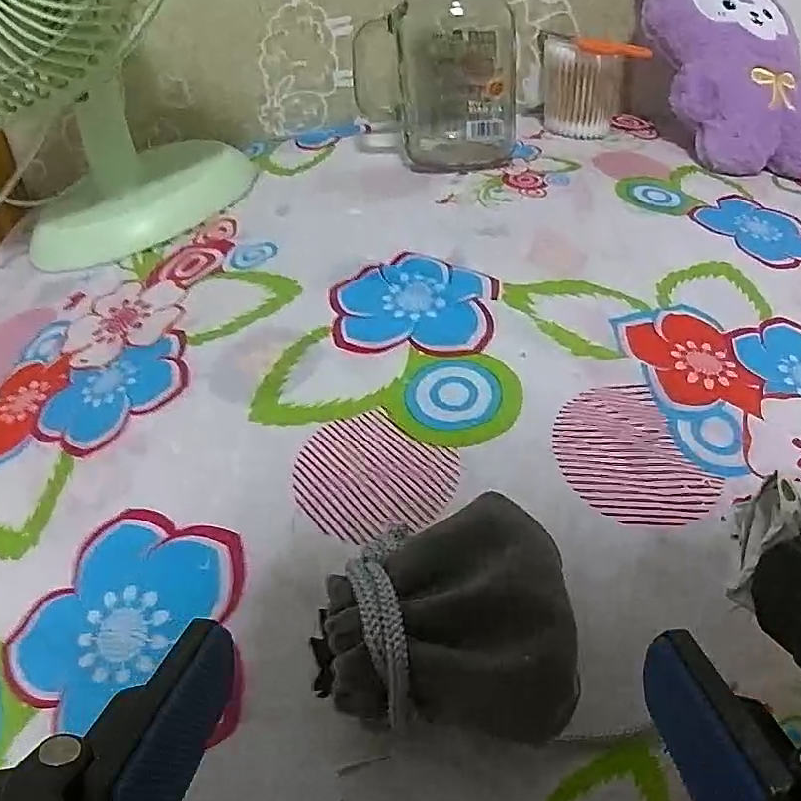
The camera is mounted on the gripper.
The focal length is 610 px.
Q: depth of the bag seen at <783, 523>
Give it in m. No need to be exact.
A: Estimated at 0.10 meters.
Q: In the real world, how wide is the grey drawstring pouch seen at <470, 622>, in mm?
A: Probably around 55 millimeters.
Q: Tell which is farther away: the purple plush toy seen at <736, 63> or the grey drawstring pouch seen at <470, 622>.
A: I'd go with the purple plush toy.
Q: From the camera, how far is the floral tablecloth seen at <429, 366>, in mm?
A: Looks like 233 millimeters.
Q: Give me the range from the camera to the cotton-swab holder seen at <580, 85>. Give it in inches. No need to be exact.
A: I'd estimate 15 inches.
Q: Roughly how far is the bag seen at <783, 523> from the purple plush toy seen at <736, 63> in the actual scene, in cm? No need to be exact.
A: Roughly 41 centimeters in a straight line.
